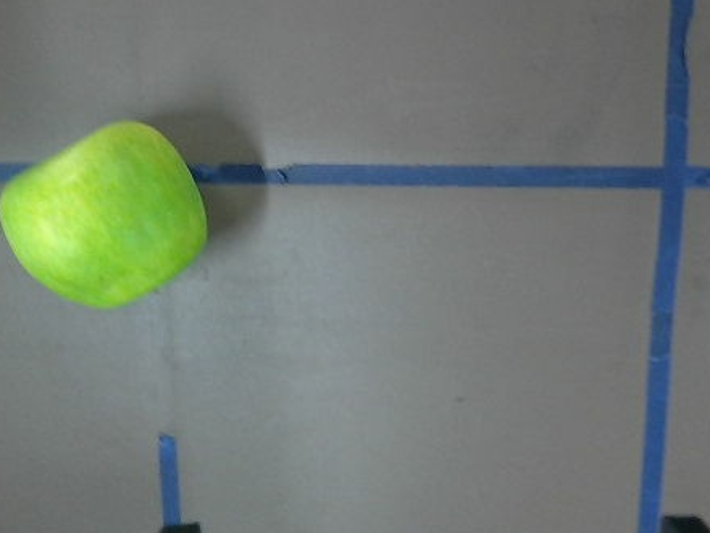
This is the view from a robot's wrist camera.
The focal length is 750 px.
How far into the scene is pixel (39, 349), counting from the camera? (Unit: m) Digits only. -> 0.40
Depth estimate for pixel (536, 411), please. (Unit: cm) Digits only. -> 36
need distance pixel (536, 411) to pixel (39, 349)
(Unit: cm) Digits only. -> 26
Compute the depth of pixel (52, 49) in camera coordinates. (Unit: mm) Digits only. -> 366
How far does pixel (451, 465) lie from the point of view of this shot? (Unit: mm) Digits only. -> 375
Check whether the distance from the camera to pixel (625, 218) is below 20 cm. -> nope
